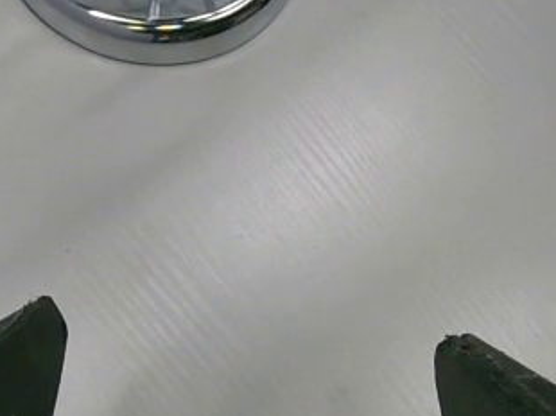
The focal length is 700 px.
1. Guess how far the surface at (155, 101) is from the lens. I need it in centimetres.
Estimated at 32.7 cm.
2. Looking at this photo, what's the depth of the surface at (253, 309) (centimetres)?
Depth: 30.7 cm.
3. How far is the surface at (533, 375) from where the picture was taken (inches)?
I'd estimate 4.5 in.
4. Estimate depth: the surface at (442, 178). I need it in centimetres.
Roughly 34.2 cm.
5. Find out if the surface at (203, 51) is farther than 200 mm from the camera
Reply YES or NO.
YES.
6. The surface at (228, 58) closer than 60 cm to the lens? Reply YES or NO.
YES.
